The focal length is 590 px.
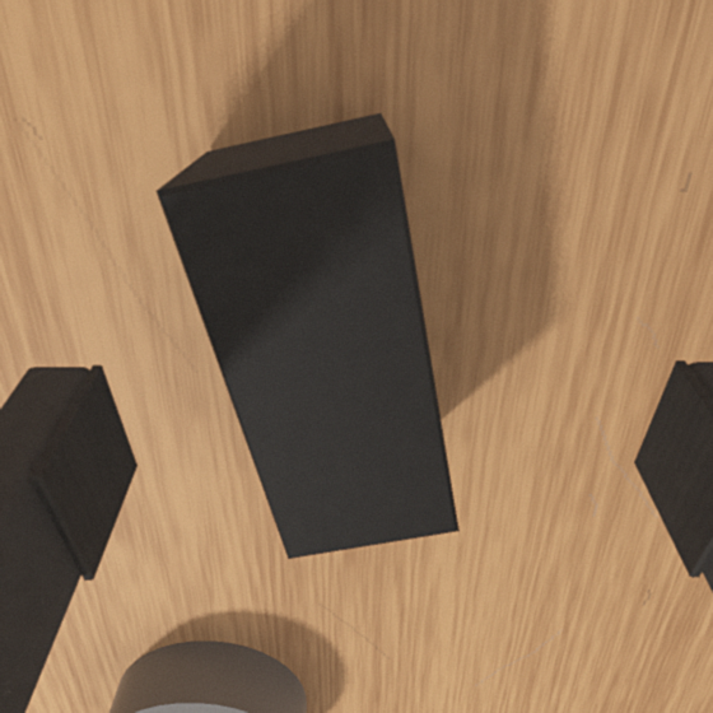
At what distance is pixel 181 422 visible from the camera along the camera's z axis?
0.140 meters

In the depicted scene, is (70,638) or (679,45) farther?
(70,638)

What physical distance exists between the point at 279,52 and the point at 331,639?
15.8 cm

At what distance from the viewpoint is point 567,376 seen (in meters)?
0.136

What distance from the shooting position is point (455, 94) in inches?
4.25

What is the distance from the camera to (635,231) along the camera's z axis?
120mm

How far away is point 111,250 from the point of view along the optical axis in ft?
0.395

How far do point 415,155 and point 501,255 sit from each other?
0.027m

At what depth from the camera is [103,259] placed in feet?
0.398

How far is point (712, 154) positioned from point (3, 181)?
0.137 meters

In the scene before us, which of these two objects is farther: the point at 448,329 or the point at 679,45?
the point at 448,329

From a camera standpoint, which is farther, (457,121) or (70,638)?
(70,638)

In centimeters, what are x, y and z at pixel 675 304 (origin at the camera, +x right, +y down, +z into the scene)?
(6.9, -1.1, 12.8)

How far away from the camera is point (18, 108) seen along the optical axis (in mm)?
108

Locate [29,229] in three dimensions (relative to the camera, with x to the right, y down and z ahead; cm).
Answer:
(-6.5, -2.5, 11.8)

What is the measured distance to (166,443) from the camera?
14.3 cm

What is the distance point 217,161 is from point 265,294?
0.084 ft
